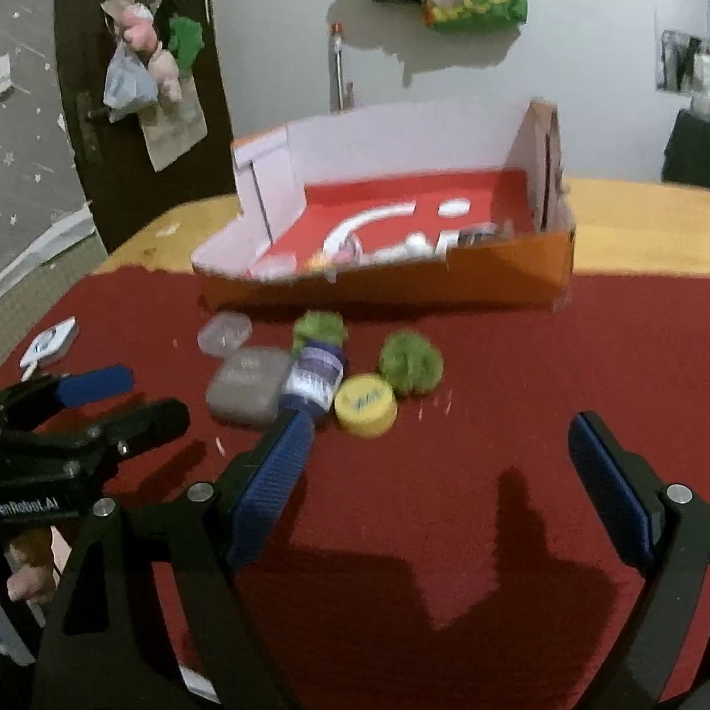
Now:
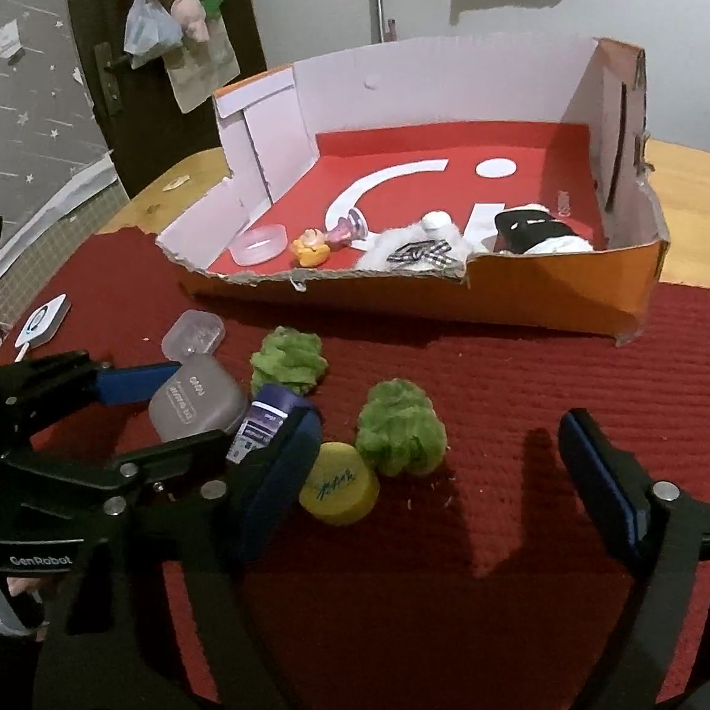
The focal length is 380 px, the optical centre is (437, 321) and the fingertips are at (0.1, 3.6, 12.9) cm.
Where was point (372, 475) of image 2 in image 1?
[392, 393]
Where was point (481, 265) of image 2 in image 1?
[455, 253]
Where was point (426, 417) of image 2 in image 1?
[429, 350]
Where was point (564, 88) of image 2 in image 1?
[504, 141]
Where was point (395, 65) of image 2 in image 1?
[367, 127]
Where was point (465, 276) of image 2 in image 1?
[446, 261]
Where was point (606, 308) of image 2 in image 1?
[541, 281]
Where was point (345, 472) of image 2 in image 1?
[373, 390]
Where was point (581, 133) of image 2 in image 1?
[520, 176]
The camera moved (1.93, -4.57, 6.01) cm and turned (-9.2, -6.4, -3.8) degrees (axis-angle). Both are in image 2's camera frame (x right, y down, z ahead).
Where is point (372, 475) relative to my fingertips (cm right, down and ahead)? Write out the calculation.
In image 1: (392, 393)
Lens distortion: small
Corrected for the turn = (392, 393) rotated by (9.2, 6.4, 3.8) degrees = (433, 329)
Parallax in y = 329 − 475 = -146 px
Pixels from centre = 329 − 321 = 8 px
Depth = (focal length × move down − pixels from centre × move ahead) / parallax = (380 × (-4.57) − 8 × 6.01) / (-146) = (-1736.6 − 48.08) / (-146) = -1784.68 / (-146) = 12.2 cm
Right of the camera ≈ -2.2 cm
Down from the camera ≈ 5.4 cm
From the fingertips = (right, down, depth) − fingertips = (-2.2, 5.4, 12.2) − (0.1, 3.6, 12.9) = (-2.3, 1.8, -0.7) cm
Between the fingers? maybe
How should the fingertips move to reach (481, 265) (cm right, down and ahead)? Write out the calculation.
In image 1: (455, 253)
Lens distortion: small
Corrected for the turn = (455, 253) rotated by (9.2, 6.4, 3.8) degrees = (507, 189)
Parallax in y = 189 − 265 = -76 px
Pixels from centre = 189 − 321 = -132 px
Depth = (focal length × move down − pixels from centre × move ahead) / parallax = (380 × (-4.57) − (-132) × 6.01) / (-76) = (-1736.6 − (-793.32)) / (-76) = -943.28 / (-76) = 12.4 cm
Right of the camera = (x − centre x) × depth / focal length = (481 − 437) × 12.4 / 380 = 1.4 cm
Down from the camera = (y − centre y) × depth / focal length = (265 − 321) × 12.4 / 380 = -1.8 cm
From the fingertips = (right, down, depth) − fingertips = (1.4, -1.8, 12.4) − (0.1, 3.6, 12.9) = (1.3, -5.4, -0.5) cm
Between the fingers? no
